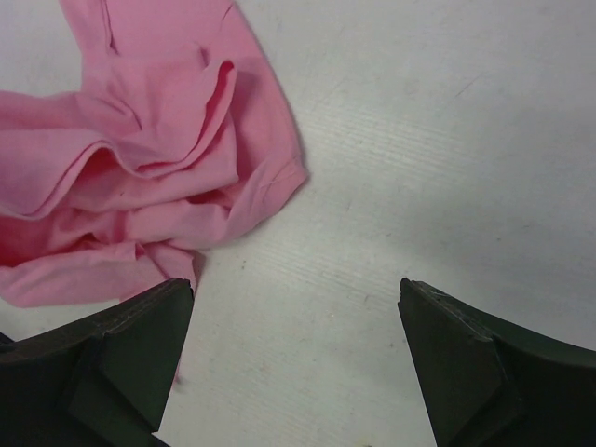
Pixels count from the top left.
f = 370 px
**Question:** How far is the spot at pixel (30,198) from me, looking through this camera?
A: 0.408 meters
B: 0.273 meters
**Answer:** B

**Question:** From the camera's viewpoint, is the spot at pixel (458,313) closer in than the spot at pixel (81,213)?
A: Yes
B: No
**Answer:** A

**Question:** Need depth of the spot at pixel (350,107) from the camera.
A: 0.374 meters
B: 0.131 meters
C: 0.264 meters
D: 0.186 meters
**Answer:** C

